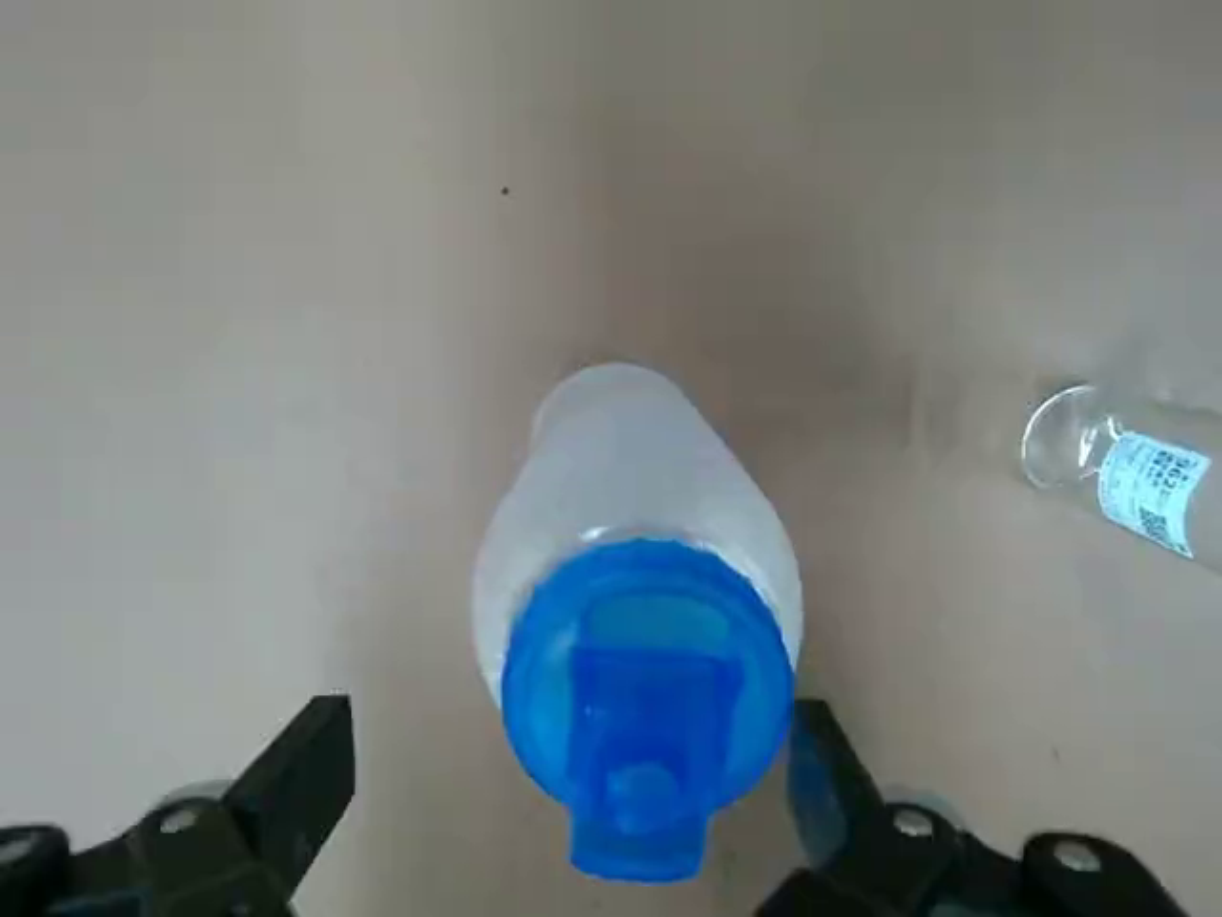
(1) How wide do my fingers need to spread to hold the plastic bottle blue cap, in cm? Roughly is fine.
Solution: 5 cm.
